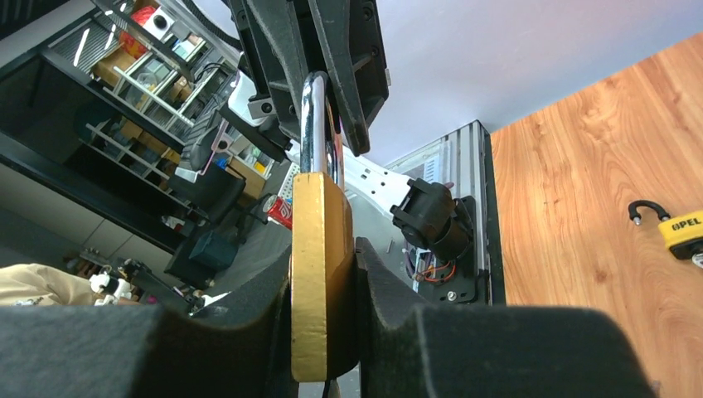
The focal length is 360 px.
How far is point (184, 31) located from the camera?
71.0 centimetres

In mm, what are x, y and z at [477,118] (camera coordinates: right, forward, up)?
(275, 753, 167)

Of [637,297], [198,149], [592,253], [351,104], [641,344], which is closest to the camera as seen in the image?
[351,104]

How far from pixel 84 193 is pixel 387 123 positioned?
418.6 cm

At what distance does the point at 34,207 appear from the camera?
3708mm

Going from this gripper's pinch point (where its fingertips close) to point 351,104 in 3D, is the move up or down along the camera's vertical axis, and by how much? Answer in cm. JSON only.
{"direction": "up", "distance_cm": 5.2}

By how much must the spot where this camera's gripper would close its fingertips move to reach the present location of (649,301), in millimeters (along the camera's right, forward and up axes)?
(319, 218, -89)

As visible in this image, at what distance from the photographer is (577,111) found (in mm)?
581

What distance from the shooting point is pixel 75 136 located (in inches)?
161.91

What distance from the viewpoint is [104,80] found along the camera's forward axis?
395.4 cm

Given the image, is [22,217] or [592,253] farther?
[22,217]

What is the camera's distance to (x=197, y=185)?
3695 mm

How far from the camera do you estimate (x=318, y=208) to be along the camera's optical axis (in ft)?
0.298

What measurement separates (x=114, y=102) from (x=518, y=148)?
4.656m

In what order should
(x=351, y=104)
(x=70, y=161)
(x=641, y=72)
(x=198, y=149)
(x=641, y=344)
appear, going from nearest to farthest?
(x=351, y=104) < (x=641, y=344) < (x=641, y=72) < (x=198, y=149) < (x=70, y=161)

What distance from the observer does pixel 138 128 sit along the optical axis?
4.321 m

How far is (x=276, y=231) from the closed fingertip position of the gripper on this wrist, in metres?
3.247

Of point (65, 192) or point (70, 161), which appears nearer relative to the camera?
point (65, 192)

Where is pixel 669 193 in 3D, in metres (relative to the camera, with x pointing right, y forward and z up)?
(0.375, 0.412, 0.004)

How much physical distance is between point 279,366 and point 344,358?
0.017 metres

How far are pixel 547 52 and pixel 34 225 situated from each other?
4935mm

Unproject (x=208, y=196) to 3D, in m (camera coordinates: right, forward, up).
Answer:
(-1.455, 3.709, 0.008)

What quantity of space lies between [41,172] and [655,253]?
474.3 cm

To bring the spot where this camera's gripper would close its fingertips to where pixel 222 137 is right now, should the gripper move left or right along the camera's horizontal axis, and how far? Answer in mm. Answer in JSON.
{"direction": "left", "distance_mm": 244}

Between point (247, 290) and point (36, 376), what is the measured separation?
0.058m

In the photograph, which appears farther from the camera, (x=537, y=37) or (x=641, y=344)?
(x=537, y=37)

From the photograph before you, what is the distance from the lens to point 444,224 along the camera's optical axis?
0.501 meters
